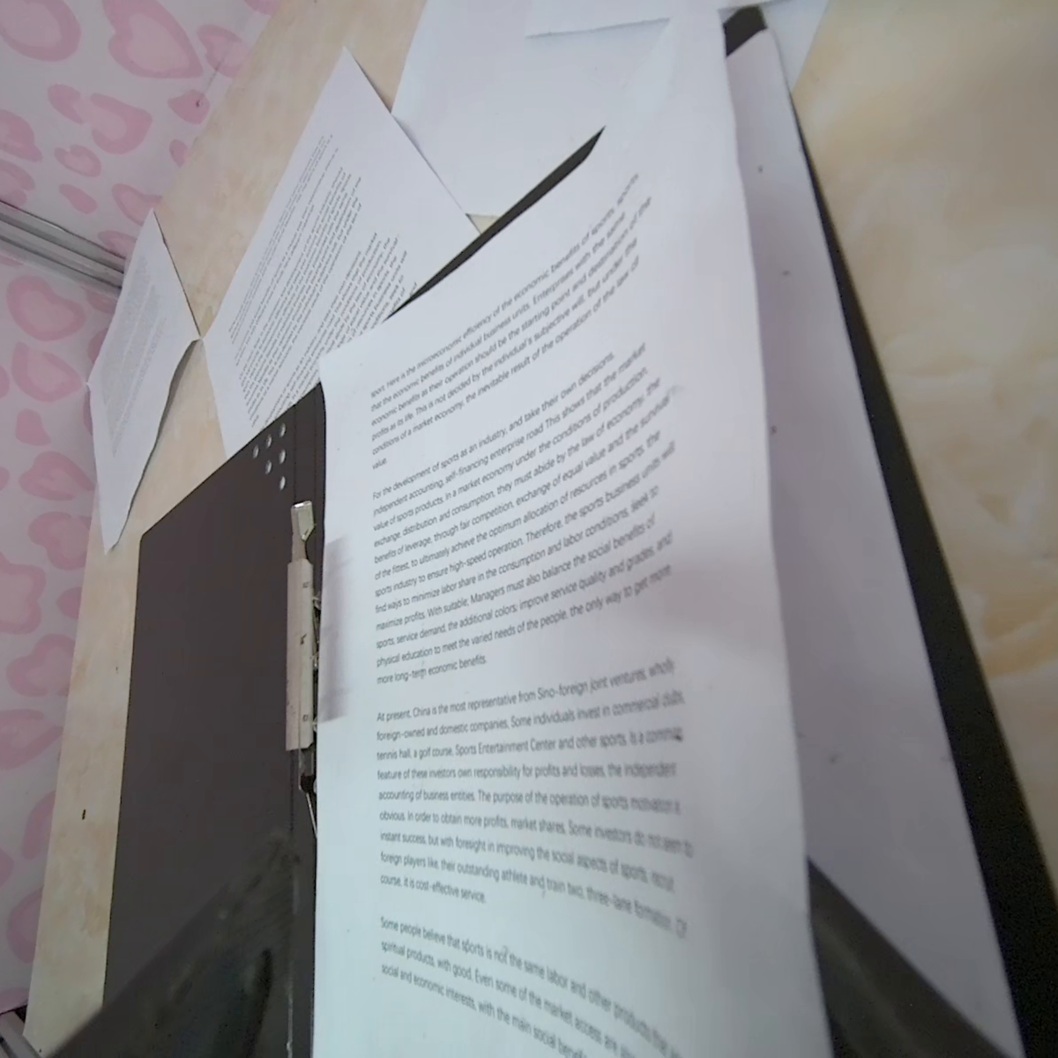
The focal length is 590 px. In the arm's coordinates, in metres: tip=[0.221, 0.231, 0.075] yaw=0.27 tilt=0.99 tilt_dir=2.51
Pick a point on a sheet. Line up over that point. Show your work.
Sheet: pixel (361, 226)
Where the gripper would land: (689, 814)
Gap right in the picture ≈ -0.160 m
Gap up in the picture ≈ 0.240 m
Picture right, in the arm's axes = (cos(yaw), sin(yaw)) = (cos(0.27), sin(0.27)) = (0.964, 0.267)
Picture up, in the arm's axes = (-sin(yaw), cos(yaw)) = (-0.267, 0.964)
Move = gap right · picture right + gap up · picture up = -0.160 · (0.964, 0.267) + 0.240 · (-0.267, 0.964) = (-0.218, 0.189) m
Target = tip + move = (0.221, 0.231) + (-0.218, 0.189) = (0.003, 0.420) m
Distance to move = √((-0.218)² + 0.189²) = 0.289 m
Lined up already (within 0.02 m)? 0.289 ≥ 0.02, so no
